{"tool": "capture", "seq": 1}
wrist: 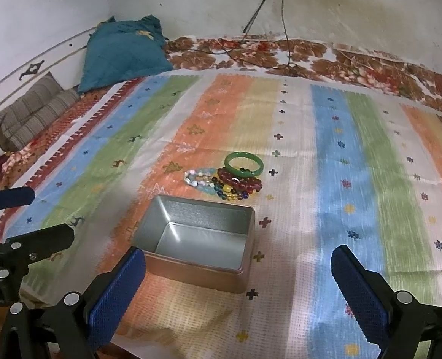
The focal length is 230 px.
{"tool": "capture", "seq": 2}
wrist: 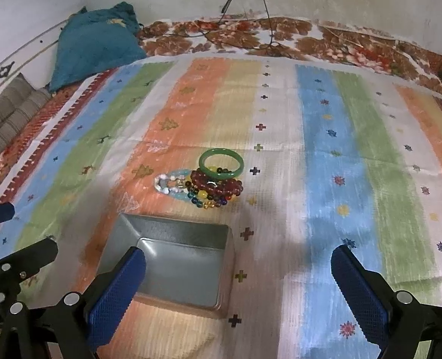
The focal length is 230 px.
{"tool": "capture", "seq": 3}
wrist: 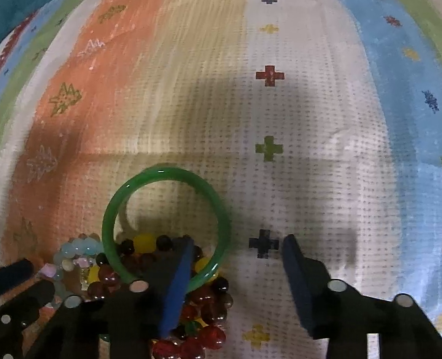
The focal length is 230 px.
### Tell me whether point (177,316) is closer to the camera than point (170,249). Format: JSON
{"estimate": true}

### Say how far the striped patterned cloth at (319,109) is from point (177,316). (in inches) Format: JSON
{"estimate_in": 5.5}

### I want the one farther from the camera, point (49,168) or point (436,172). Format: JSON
{"estimate": "point (49,168)"}

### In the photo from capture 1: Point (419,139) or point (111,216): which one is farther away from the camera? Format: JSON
{"estimate": "point (419,139)"}

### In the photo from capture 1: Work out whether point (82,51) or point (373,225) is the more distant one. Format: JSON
{"estimate": "point (82,51)"}

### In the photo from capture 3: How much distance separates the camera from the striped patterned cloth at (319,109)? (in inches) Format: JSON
{"estimate_in": 5.5}

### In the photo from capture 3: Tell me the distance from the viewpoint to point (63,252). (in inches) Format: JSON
{"estimate_in": 5.3}

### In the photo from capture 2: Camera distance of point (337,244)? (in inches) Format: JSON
{"estimate_in": 10.8}

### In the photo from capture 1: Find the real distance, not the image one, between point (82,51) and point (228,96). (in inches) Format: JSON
{"estimate_in": 34.8}

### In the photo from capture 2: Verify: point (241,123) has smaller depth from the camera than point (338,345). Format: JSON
{"estimate": false}

